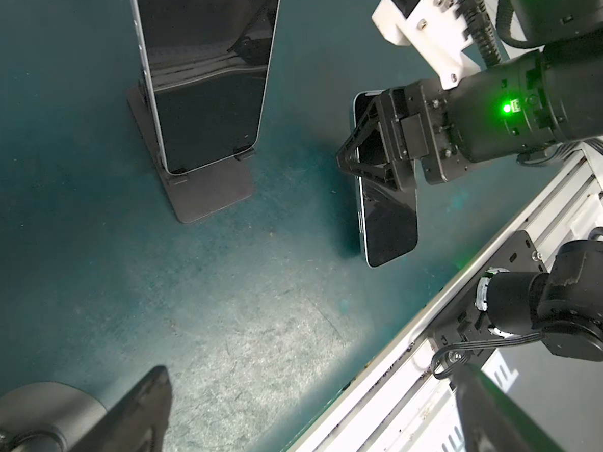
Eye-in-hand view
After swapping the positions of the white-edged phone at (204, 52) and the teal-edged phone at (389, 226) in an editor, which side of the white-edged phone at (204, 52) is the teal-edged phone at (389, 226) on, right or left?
left
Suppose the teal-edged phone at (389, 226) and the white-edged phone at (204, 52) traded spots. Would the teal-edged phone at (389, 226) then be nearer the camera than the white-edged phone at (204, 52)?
yes
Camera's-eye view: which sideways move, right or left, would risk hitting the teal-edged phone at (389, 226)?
right
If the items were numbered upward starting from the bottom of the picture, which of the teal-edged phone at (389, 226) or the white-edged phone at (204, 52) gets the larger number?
the white-edged phone
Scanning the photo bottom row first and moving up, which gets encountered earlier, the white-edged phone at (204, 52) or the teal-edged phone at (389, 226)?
the teal-edged phone
